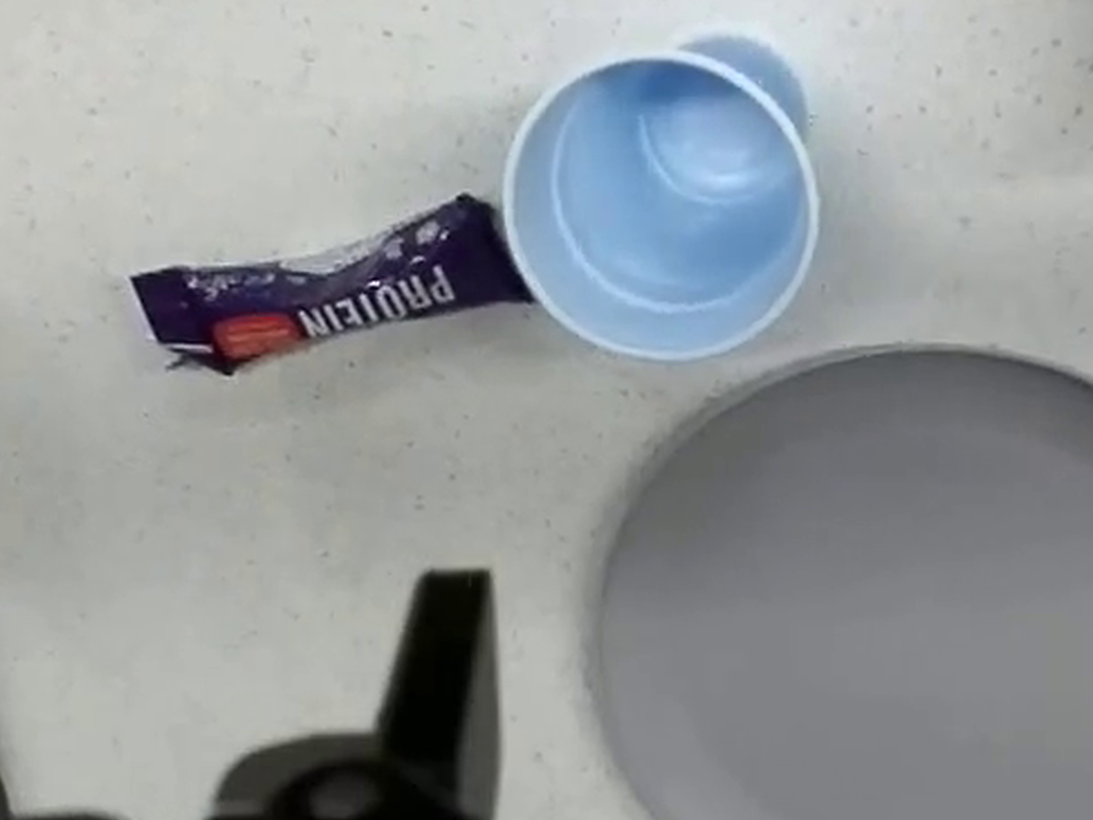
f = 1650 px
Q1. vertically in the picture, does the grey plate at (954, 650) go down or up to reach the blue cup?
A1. Up

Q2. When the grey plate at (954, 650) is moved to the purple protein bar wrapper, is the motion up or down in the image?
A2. Up

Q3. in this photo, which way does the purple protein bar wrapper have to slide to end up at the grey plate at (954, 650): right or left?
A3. Right

